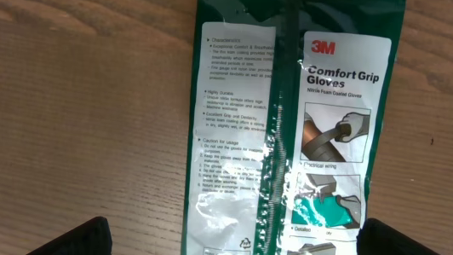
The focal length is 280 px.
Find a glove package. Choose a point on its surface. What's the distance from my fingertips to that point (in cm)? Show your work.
Where the fingertips would meet: pixel (229, 233), depth ≈ 9.5 cm
Glove package: pixel (296, 40), depth ≈ 18.0 cm
Ahead = object depth − fingertip depth = 18.0 − 9.5 = 8.5 cm
Right of the fingertips ≈ 4.3 cm
Down from the fingertips ≈ -9.6 cm
Total distance = √(ahead² + right² + down²) = √(8.5² + 4.3² + (-9.6)²) = 13.5 cm
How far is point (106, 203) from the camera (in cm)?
21.0
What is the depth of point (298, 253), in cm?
19.7
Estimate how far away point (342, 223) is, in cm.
19.4
